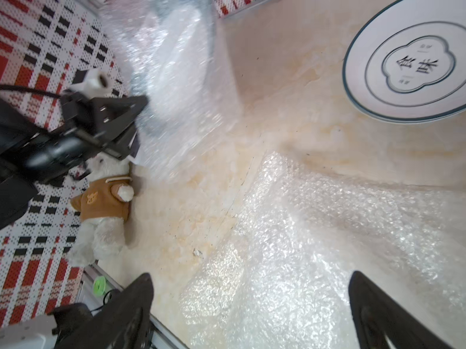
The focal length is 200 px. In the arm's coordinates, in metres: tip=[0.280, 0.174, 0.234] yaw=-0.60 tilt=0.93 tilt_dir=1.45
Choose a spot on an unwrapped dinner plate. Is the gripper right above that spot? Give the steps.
Unwrapped dinner plate: pixel (434, 61)
Spot straight below the gripper: (331, 262)
Gap right in the picture ≈ 0.159 m
Gap up in the picture ≈ 0.236 m
Picture right, in the arm's axes = (cos(yaw), sin(yaw)) = (cos(-0.60), sin(-0.60)) = (0.825, -0.565)
Picture up, in the arm's axes = (-sin(yaw), cos(yaw)) = (0.565, 0.825)
Move = gap right · picture right + gap up · picture up = 0.159 · (0.825, -0.565) + 0.236 · (0.565, 0.825) = (0.265, 0.105) m
Target = tip + move = (0.280, 0.174) + (0.265, 0.105) = (0.545, 0.279) m
Length of the move = √(0.265² + 0.105²) = 0.285 m
Lined up (within 0.02 m)? 0.285 ≥ 0.02, so no
